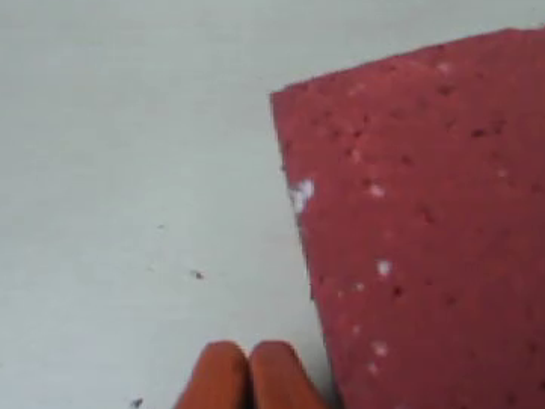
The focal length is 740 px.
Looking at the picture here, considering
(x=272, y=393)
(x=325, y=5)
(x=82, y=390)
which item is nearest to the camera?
(x=272, y=393)

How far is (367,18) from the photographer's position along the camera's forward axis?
0.175 meters

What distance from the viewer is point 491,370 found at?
0.319ft

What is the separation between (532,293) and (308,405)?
0.032m

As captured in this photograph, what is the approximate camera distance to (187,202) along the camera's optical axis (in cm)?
16.3

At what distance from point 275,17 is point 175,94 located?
0.100 ft

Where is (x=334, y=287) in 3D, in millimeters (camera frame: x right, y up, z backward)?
(9, -12, -104)

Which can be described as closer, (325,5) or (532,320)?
(532,320)

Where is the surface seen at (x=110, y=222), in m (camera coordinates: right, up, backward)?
(-0.036, -0.004, -0.163)

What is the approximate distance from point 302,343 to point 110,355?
0.131 ft

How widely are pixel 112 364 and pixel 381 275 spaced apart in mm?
73

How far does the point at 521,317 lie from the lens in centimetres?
9.8

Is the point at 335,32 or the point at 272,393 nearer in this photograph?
the point at 272,393

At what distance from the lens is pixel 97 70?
0.177 m

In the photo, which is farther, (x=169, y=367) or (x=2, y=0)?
(x=2, y=0)

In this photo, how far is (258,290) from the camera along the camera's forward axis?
0.510 ft

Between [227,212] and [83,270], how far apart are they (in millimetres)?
34

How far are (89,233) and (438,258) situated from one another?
88 mm

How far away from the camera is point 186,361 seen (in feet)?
0.497

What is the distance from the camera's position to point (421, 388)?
99mm

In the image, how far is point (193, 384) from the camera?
100 millimetres

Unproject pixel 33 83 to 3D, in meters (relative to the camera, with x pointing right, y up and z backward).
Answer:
(-0.057, 0.029, -0.177)

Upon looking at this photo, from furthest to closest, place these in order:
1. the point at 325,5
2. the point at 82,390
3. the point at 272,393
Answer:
the point at 325,5, the point at 82,390, the point at 272,393
